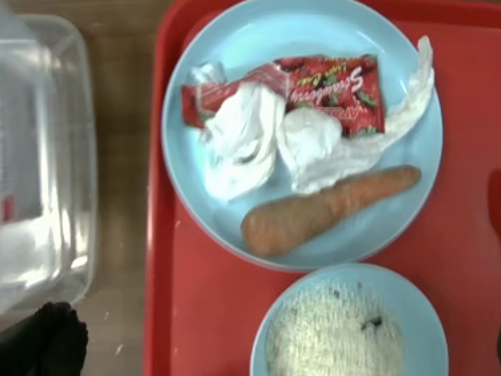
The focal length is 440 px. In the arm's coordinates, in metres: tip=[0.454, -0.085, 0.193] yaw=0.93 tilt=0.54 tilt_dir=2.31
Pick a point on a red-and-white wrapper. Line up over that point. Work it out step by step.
Red-and-white wrapper: at (325, 83)
Where the gripper would land: (257, 246)
Gap right in the image ≈ 0.042 m
Gap up in the image ≈ 0.104 m
Image right, in the arm's axes = (cos(yaw), sin(yaw)) = (cos(0.93), sin(0.93)) = (0.598, 0.802)
Image up, in the arm's axes = (-sin(yaw), cos(yaw)) = (-0.802, 0.598)
Move = gap right · image right + gap up · image up = 0.042 · (0.598, 0.802) + 0.104 · (-0.802, 0.598) = (-0.058, 0.096) m
Goal = tip + move = (0.454, -0.085) + (-0.058, 0.096) = (0.396, 0.011) m
Distance to move = √((-0.058)² + 0.096²) = 0.112 m
Lined up to begin with (within 0.02 m)? 0.112 ≥ 0.02, so no
